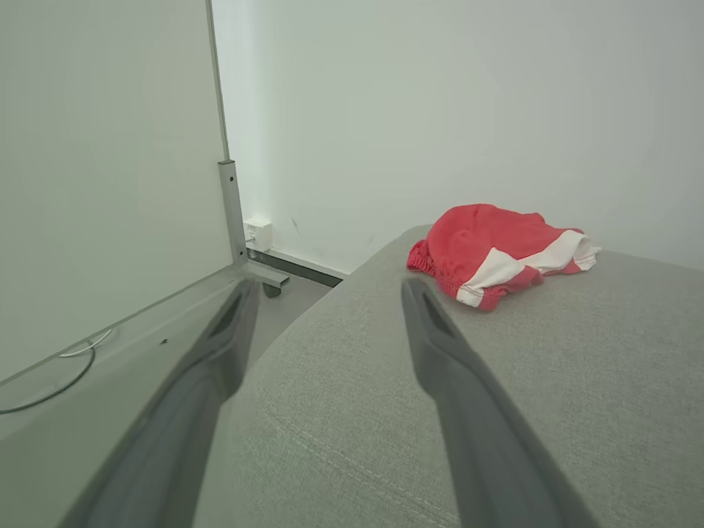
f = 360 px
Q1. Which of these two is further from the camera: the surface at <243, 127>, the surface at <85, 254>? Reply in plain English.
A1. I'd go with the surface at <243, 127>.

Q2. Which is the far one, the surface at <640, 34> or the surface at <440, 148>? Reply in plain English.
A2. I think the surface at <440, 148>.

Q3. Where along the depth axis is the surface at <662, 102>, counting from the camera (m)? Reply in plain English.
A3. I'd say 0.593 metres.

Q4. the camera and the surface at <109, 155> more than 2 metres apart? Reply YES or NO.
A4. NO

